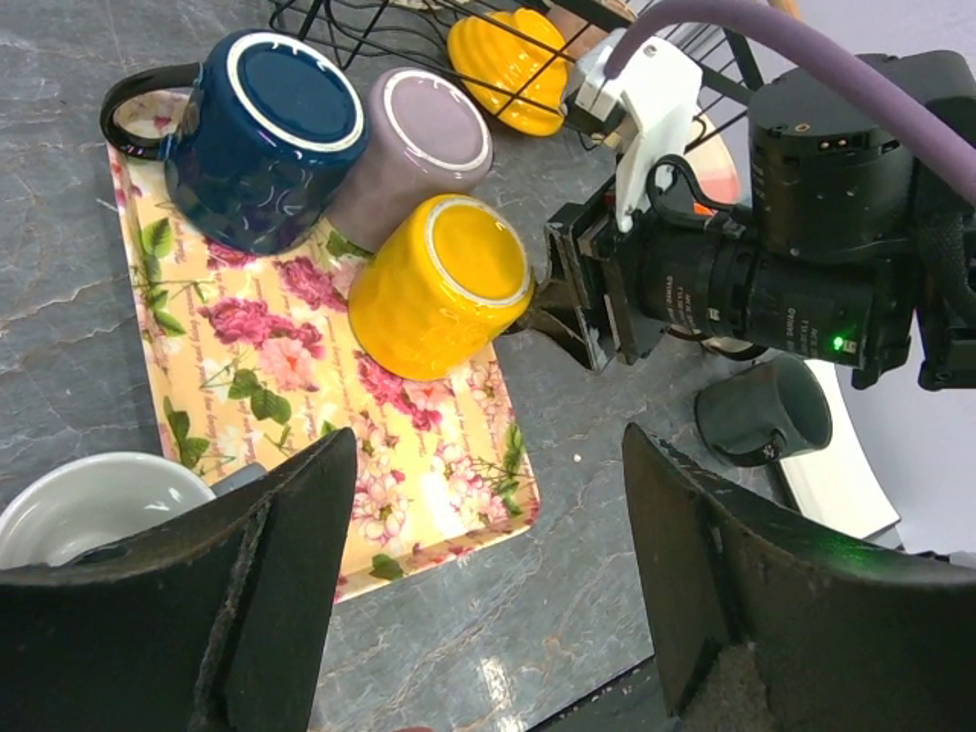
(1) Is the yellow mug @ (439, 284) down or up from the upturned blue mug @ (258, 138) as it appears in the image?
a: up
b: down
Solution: b
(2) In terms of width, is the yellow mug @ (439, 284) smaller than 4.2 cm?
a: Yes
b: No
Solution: b
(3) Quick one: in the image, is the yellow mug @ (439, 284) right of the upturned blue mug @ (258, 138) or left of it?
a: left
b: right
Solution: b
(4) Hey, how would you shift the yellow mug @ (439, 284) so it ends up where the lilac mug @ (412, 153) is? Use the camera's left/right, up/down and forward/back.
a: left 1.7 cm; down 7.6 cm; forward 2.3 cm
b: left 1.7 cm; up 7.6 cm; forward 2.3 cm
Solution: b
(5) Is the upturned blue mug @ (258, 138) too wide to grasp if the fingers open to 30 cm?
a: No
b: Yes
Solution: a
